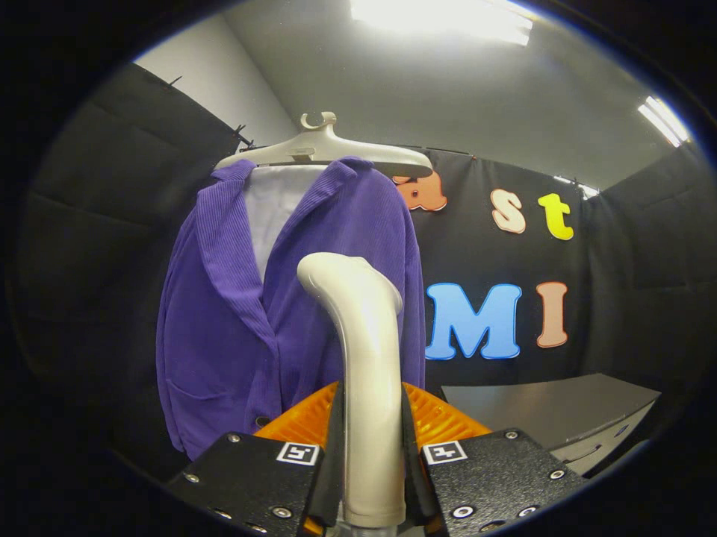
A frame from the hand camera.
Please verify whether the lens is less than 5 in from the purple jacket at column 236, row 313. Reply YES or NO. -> NO.
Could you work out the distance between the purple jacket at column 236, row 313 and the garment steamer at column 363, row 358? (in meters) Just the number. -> 0.170
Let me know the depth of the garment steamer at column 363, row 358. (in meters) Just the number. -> 0.117
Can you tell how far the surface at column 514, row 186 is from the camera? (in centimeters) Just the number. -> 89.4
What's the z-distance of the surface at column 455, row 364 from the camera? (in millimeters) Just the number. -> 719
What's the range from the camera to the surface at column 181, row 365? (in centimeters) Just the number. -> 23.9
